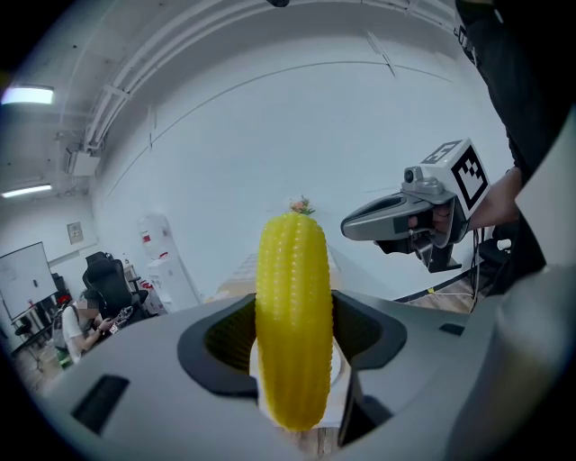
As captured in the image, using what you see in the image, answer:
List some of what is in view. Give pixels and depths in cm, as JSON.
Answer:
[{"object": "corn cob", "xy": [292, 316], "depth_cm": 6.9}]

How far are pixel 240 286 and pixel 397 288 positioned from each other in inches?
46.88

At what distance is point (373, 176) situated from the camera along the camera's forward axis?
0.78 metres

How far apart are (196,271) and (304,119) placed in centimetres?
168.0

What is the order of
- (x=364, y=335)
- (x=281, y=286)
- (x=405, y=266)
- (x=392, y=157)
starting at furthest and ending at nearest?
(x=405, y=266) → (x=392, y=157) → (x=281, y=286) → (x=364, y=335)

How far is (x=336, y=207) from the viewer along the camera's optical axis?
872mm

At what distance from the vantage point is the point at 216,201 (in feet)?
3.36

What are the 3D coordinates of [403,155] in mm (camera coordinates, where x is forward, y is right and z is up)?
(699, 783, 506)

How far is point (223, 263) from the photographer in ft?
3.77

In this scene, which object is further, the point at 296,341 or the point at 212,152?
the point at 212,152

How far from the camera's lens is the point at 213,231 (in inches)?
43.07

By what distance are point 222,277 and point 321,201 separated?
1.12 m

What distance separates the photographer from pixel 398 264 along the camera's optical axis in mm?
864

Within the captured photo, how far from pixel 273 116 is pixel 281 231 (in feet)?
3.53

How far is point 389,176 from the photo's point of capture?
75.5 cm

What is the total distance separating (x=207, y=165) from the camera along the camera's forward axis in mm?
968

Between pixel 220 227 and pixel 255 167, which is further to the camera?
pixel 220 227

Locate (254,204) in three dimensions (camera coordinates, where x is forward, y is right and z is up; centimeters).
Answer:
(97.2, -25.3, 18.0)
